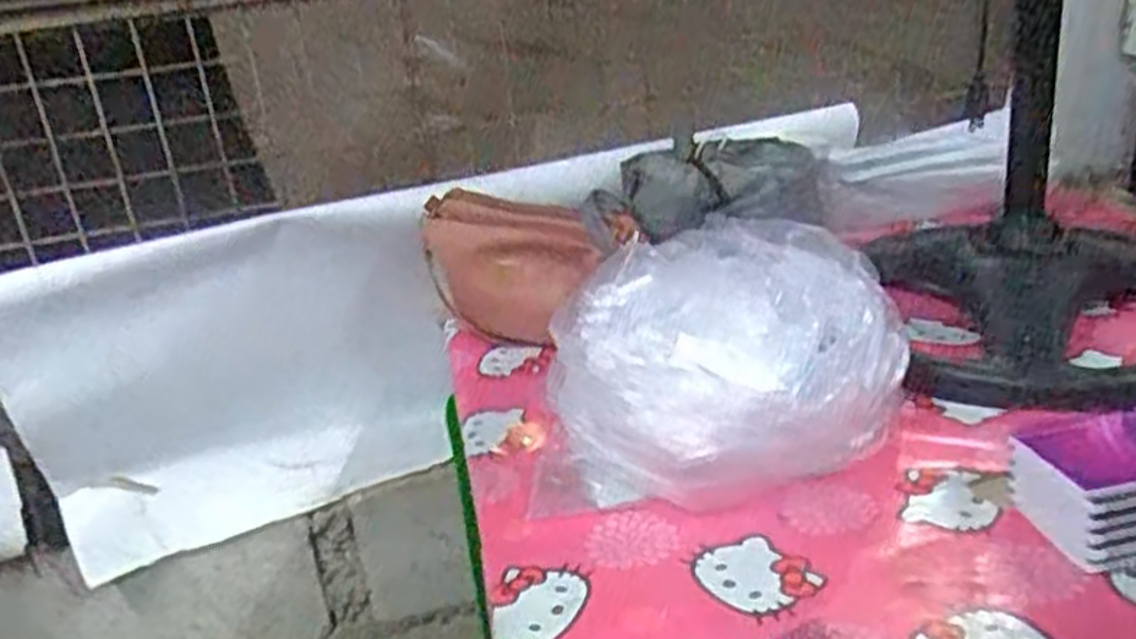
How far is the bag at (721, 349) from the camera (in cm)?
78.8
